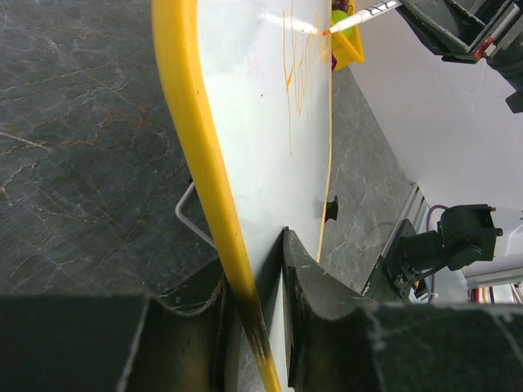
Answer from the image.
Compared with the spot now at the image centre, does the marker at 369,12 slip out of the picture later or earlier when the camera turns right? later
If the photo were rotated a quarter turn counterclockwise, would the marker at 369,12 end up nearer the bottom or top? top
